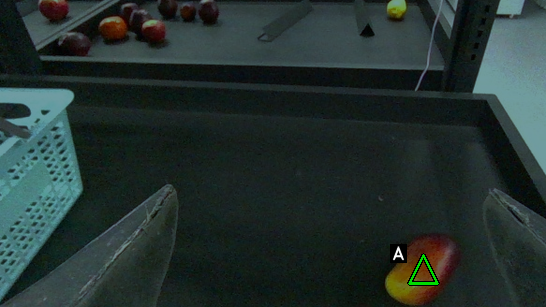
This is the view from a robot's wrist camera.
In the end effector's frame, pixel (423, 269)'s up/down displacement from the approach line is 32.3 cm down.
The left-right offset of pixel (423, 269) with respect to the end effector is 14.5 cm right.
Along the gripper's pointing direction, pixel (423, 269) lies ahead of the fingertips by 22.8 cm.
